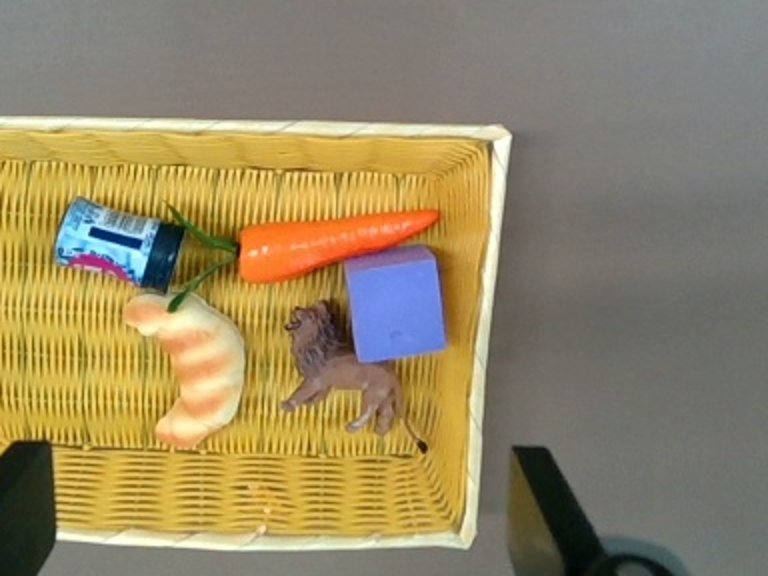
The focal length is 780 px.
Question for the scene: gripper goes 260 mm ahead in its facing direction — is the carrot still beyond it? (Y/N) Y
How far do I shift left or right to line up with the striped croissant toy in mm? left: 83
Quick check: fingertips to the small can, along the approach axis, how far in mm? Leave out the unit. 347
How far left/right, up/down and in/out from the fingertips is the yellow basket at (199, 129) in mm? left: 73, up: 55 and forward: 322
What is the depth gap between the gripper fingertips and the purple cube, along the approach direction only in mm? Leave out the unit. 337
